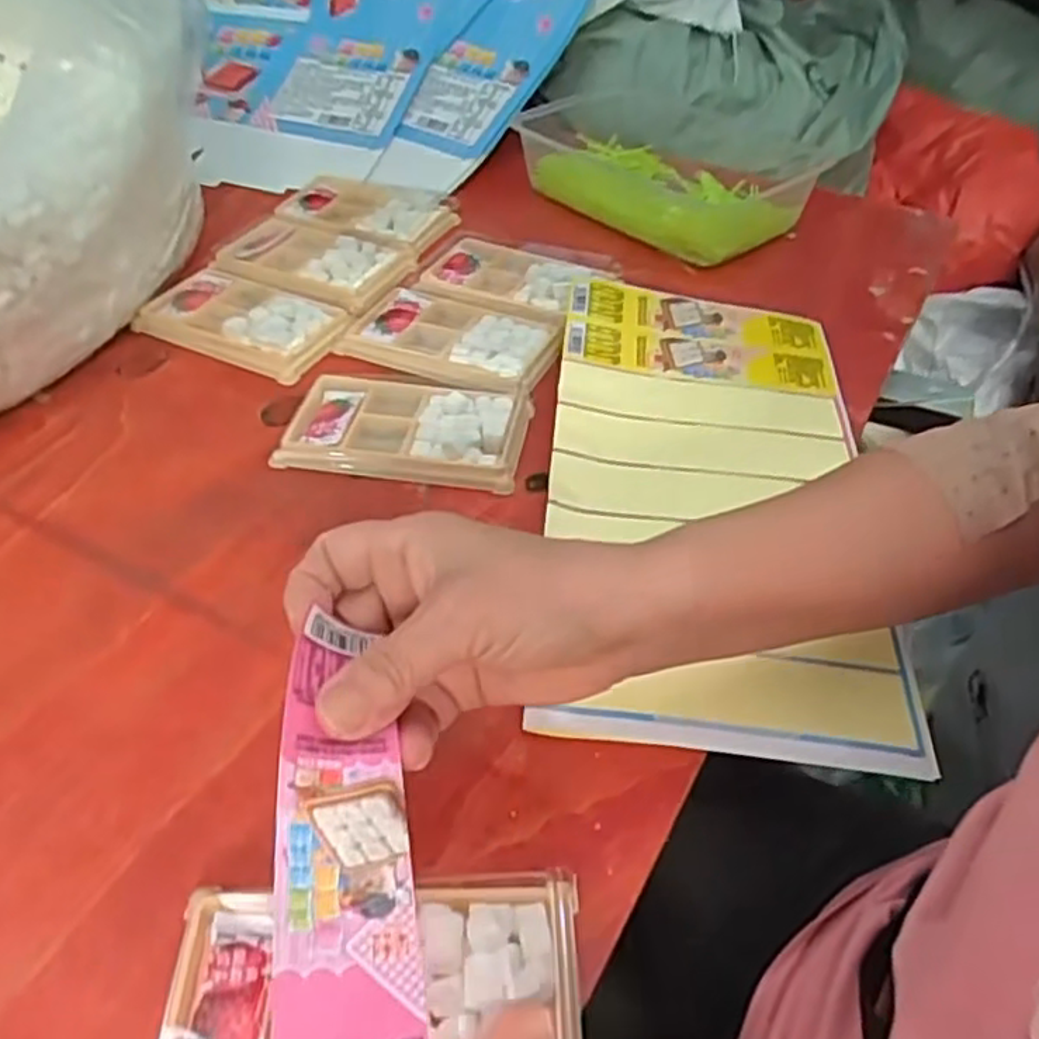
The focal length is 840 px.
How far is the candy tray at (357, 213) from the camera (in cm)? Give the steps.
Opposite edges: (297, 190), (447, 234)
Actual span ≈ 12.6 cm
Span in pixels = √((447 - 297)² + (234 - 190)²) = 156 px
Depth = focal length · actual span / span in pixels = 840 · 12.6 / 156 = 67.8 cm
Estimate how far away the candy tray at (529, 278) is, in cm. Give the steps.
Opposite edges: (439, 252), (618, 279)
Actual span ≈ 13.0 cm
Span in pixels = √((618 - 439)² + (279 - 252)²) = 181 px
Depth = focal length · actual span / span in pixels = 840 · 13.0 / 181 = 60.3 cm
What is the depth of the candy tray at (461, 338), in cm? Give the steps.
Opposite edges: (351, 325), (547, 372)
Actual span ≈ 13.3 cm
Span in pixels = √((547 - 351)² + (372 - 325)²) = 202 px
Depth = focal length · actual span / span in pixels = 840 · 13.3 / 202 = 55.3 cm
